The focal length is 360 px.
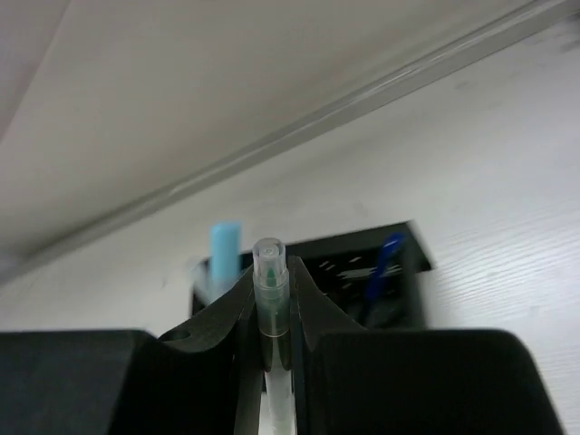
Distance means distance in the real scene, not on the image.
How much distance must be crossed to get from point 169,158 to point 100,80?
162mm

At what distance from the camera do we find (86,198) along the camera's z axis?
1.895ft

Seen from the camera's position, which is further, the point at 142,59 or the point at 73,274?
the point at 73,274

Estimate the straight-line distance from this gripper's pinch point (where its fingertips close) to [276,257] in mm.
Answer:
46

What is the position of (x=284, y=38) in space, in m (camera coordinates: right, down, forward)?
(-0.008, -0.189, 0.372)

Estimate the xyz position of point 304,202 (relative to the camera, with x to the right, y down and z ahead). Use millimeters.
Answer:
(16, -21, 437)

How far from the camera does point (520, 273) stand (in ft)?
1.01

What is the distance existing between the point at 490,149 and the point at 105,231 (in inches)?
23.04

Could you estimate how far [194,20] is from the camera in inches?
13.04

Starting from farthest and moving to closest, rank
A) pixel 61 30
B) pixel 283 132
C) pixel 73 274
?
1. pixel 73 274
2. pixel 283 132
3. pixel 61 30

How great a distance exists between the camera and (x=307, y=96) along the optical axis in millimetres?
462

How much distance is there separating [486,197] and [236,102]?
0.30m

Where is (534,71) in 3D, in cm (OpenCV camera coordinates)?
(24.7, -15.2, 36.0)

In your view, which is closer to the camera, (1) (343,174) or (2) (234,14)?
(2) (234,14)

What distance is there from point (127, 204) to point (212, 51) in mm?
356

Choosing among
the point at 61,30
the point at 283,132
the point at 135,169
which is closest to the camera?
the point at 61,30

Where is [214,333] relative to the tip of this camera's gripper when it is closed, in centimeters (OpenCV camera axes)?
(-1.1, 0.4, -7.5)

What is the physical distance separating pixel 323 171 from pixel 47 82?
311 millimetres

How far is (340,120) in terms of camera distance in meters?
0.46

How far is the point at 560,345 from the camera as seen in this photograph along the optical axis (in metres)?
0.28

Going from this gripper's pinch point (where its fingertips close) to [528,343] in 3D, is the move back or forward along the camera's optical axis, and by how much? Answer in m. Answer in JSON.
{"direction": "forward", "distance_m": 0.140}

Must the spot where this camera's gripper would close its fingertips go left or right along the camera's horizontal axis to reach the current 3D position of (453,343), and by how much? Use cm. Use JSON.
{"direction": "right", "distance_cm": 2.0}

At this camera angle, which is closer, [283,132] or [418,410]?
[418,410]

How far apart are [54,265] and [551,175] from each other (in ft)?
2.48

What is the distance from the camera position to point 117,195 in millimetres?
588

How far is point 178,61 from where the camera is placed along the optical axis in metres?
0.37

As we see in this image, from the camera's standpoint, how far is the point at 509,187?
335mm
